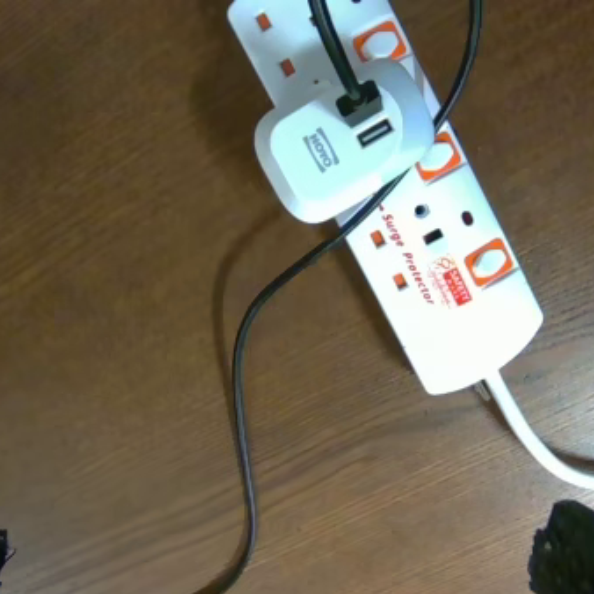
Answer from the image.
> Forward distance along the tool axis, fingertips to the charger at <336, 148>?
About 16.1 cm
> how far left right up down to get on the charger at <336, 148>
Right 2.4 cm, up 3.7 cm
